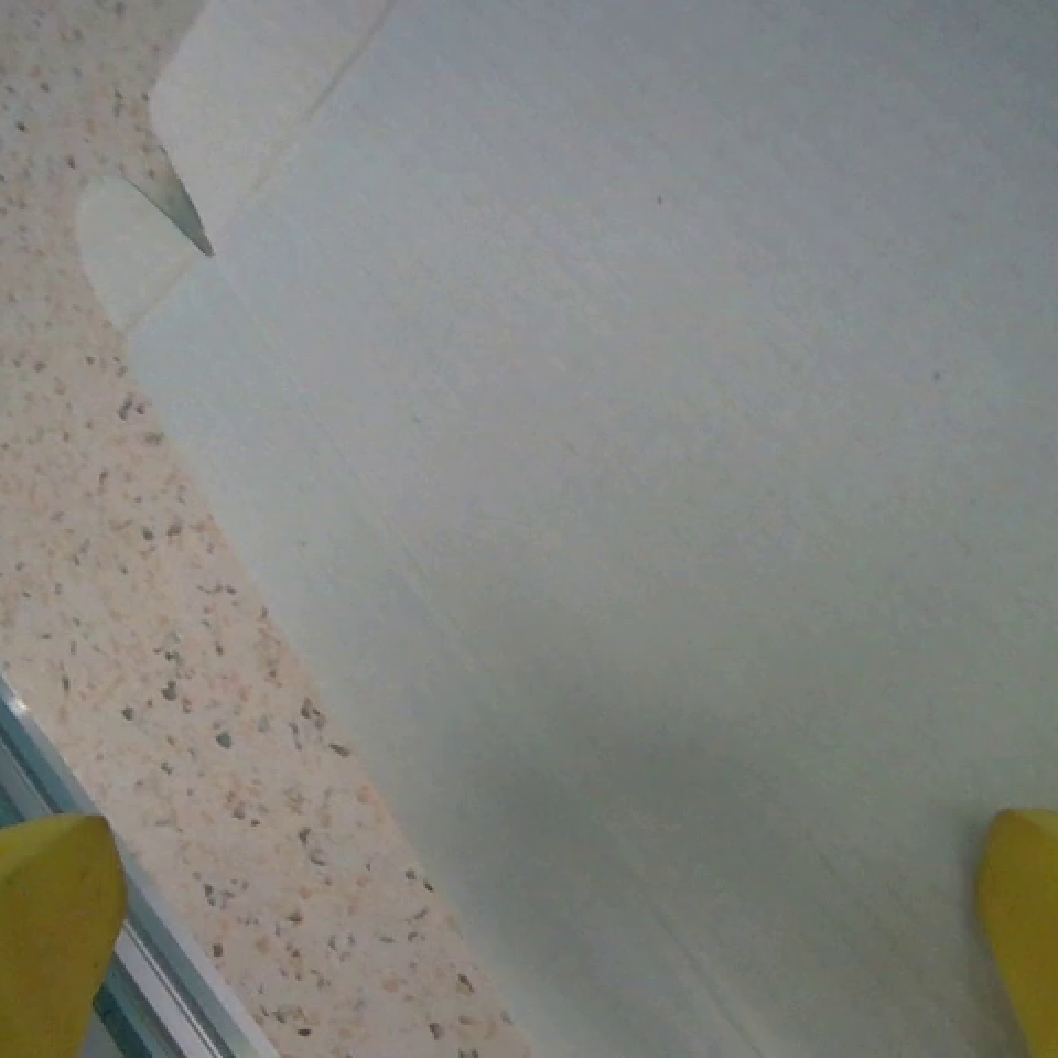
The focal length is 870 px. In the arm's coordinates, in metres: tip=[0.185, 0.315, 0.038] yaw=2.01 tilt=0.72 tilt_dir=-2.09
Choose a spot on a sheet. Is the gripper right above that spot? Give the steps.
Sheet: at (752, 441)
Spot straight below the gripper: (643, 807)
Gap right in the picture ≈ 0.018 m
Gap up in the picture ≈ 0.049 m
Picture right, in the arm's axes = (cos(yaw), sin(yaw)) = (cos(2.01), sin(2.01)) = (-0.425, 0.905)
Picture up, in the arm's axes = (-sin(yaw), cos(yaw)) = (-0.905, -0.425)
Move = gap right * picture right + gap up * picture up = 0.018 * (-0.425, 0.905) + 0.049 * (-0.905, -0.425) = (-0.052, -0.005) m
New position = tip + move = (0.185, 0.315) + (-0.052, -0.005) = (0.133, 0.310) m
Length of the move = sqrt((-0.052)^2 + (-0.005)^2) = 0.052 m
Lined up (within 0.02 m)? 0.052 >= 0.02, so no
